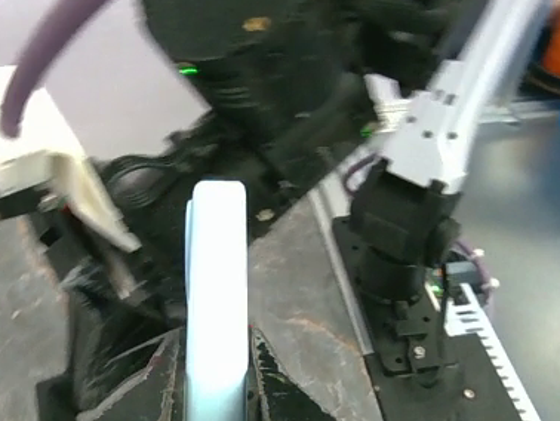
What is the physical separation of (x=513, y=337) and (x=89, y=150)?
54.5 centimetres

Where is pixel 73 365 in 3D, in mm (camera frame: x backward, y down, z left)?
(-279, 78, 104)

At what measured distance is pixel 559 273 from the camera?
619mm

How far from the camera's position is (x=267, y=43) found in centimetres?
16.8

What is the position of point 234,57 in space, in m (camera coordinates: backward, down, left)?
(-0.168, -0.043, 0.013)

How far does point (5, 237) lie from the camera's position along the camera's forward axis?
62.0cm

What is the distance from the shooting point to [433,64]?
24.3cm

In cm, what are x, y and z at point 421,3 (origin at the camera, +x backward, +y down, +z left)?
(-23.4, -7.8, -5.3)

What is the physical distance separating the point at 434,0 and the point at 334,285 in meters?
0.39

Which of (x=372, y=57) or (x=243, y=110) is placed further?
(x=372, y=57)

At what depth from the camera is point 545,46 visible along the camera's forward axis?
855mm

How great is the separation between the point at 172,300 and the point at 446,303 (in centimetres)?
36.6

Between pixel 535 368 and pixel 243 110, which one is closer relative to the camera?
pixel 243 110

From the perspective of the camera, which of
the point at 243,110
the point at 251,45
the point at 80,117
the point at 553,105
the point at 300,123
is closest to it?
the point at 251,45

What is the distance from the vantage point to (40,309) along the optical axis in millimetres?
551

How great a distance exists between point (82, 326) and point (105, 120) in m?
0.52

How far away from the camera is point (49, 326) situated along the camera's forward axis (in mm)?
536

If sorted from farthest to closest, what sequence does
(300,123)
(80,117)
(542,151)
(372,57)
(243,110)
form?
(542,151), (80,117), (372,57), (300,123), (243,110)

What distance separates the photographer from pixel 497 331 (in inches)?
22.06

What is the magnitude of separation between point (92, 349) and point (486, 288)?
445 millimetres

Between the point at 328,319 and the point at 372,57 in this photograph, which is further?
the point at 328,319

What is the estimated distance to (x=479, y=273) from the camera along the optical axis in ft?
1.99

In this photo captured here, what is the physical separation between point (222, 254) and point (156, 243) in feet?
0.38
